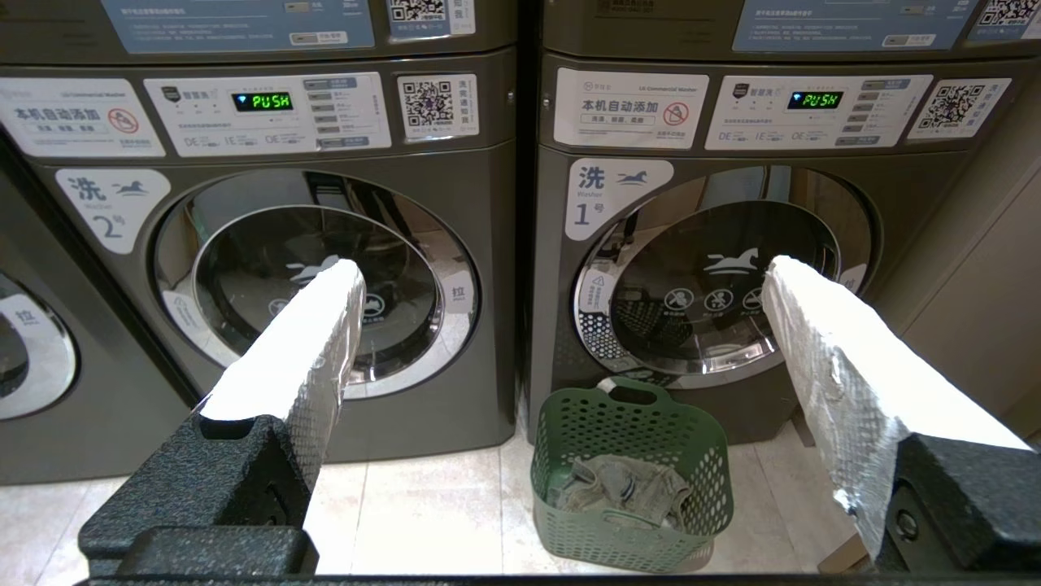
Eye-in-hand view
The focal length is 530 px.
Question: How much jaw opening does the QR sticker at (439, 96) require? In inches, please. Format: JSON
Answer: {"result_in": 3.9}

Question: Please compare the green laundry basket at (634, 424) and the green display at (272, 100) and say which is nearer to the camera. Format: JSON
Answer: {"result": "green display"}

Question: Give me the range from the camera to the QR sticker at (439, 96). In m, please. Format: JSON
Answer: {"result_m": 0.699}

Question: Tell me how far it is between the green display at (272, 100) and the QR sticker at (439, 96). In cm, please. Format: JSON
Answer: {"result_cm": 20.9}

